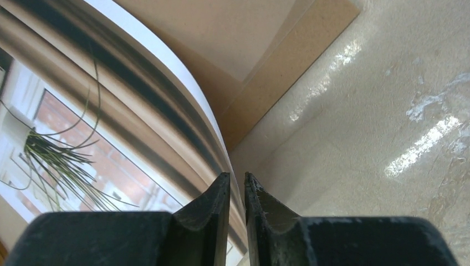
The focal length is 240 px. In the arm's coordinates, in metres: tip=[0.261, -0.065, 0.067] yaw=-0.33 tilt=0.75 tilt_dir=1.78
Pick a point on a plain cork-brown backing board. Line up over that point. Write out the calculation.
Plain cork-brown backing board: at (245, 64)
Where the gripper would land: (264, 157)
Error right in the image ~ -0.014 m
Error up in the image ~ 0.072 m
Image right, in the arm's axes = (cos(yaw), sin(yaw)) = (cos(-0.33), sin(-0.33)) = (0.946, -0.324)
Image up, in the arm's axes = (-sin(yaw), cos(yaw)) = (0.324, 0.946)
Move = error right * image right + error up * image up = -0.014 * (0.946, -0.324) + 0.072 * (0.324, 0.946) = (0.010, 0.073) m
Goal = tip + move = (0.261, -0.065) + (0.010, 0.073) = (0.271, 0.008) m
Length of the move = sqrt(0.010**2 + 0.073**2) = 0.074 m
Lined up before moving (within 0.02 m)? 0.074 >= 0.02, so no
